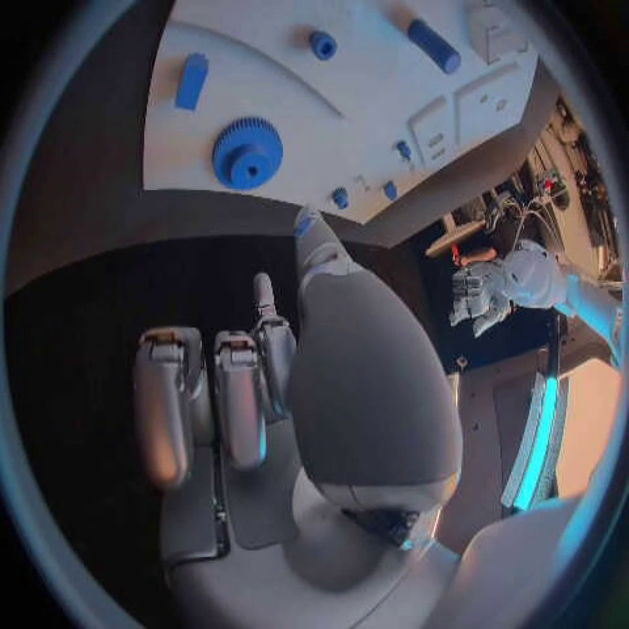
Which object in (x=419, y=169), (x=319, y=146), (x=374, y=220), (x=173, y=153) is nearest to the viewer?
(x=173, y=153)

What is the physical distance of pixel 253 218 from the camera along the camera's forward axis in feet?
0.75

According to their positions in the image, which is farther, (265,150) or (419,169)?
(419,169)

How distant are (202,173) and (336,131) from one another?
13.0cm

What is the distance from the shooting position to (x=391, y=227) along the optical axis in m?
0.47

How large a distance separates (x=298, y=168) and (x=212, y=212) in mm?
107

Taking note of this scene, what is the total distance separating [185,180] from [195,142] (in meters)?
0.04

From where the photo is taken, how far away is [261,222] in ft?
0.81

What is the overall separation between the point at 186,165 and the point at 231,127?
47 mm

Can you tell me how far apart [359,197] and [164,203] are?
27.6 cm

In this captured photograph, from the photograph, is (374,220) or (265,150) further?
(374,220)

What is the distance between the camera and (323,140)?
144 millimetres

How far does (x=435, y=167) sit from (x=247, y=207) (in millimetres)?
317

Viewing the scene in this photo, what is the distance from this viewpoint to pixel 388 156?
0.19m

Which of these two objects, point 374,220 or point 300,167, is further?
point 374,220

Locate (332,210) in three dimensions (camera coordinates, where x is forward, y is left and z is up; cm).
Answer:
(27.5, -3.7, 13.9)

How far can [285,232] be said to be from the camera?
0.991 ft

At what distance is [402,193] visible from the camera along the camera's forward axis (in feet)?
0.96

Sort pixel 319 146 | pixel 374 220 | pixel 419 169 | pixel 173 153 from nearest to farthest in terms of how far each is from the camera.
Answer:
pixel 173 153 < pixel 319 146 < pixel 419 169 < pixel 374 220

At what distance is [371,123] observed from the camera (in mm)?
135

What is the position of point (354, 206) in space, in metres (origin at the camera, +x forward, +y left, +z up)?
(0.287, -0.079, 0.154)

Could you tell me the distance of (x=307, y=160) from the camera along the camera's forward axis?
0.533 feet

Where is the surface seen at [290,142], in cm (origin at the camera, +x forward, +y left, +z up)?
(13.4, 1.8, 12.8)
